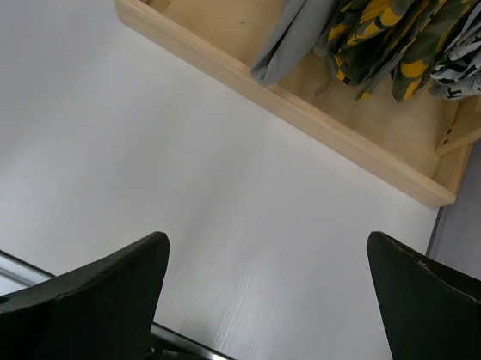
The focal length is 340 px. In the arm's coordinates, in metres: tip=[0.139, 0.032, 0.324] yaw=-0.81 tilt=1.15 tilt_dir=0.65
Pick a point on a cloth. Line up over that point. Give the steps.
Cloth: pixel (308, 2)
Where the gripper would land: (210, 267)
Error right in the image ≈ 0.063 m
Error up in the image ≈ 0.242 m
Image right, in the arm's axes = (cos(yaw), sin(yaw)) = (cos(-0.81), sin(-0.81)) = (0.689, -0.724)
Image up, in the arm's axes = (-sin(yaw), cos(yaw)) = (0.724, 0.689)
Move = error right × image right + error up × image up = 0.063 × (0.689, -0.724) + 0.242 × (0.724, 0.689) = (0.219, 0.121) m
Target = tip + move = (0.139, 0.032) + (0.219, 0.121) = (0.358, 0.153) m
Length of the move = √(0.219² + 0.121²) = 0.250 m
Lined up before the move (within 0.02 m)? 0.250 ≥ 0.02, so no
